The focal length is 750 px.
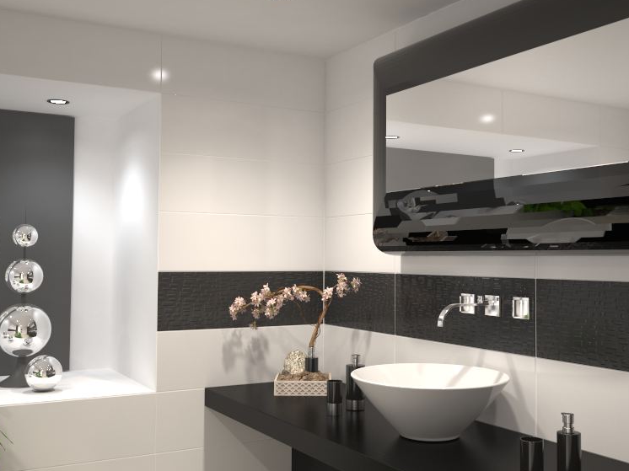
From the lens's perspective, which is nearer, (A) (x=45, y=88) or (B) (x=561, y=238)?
(B) (x=561, y=238)

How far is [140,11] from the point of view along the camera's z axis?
3.22 m

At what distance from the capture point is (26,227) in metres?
3.68

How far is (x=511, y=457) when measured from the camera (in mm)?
2349

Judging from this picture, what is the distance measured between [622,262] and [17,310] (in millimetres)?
2733

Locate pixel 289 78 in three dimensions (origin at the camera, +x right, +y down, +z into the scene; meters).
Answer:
(-0.13, -0.81, 3.87)

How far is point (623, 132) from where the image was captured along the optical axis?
2016 millimetres

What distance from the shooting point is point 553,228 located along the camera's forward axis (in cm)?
230

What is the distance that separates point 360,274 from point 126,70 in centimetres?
146

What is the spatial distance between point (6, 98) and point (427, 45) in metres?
2.11

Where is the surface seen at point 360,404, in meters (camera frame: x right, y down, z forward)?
(0.19, 0.69, 3.07)

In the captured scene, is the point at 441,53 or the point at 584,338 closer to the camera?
the point at 584,338

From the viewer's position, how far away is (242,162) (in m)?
3.73

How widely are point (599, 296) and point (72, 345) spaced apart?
113 inches

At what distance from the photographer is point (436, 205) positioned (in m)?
2.74

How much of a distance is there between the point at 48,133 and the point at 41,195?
1.10 feet

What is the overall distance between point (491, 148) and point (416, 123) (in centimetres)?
43

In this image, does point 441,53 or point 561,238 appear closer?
point 561,238

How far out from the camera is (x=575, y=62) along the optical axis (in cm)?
217

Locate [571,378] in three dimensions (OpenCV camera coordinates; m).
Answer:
(0.86, 0.48, 2.49)

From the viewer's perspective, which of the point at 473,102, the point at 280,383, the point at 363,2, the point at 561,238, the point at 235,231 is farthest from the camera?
the point at 235,231

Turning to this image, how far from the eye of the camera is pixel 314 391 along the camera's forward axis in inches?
135

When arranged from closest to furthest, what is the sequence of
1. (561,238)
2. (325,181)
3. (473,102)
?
(561,238) < (473,102) < (325,181)
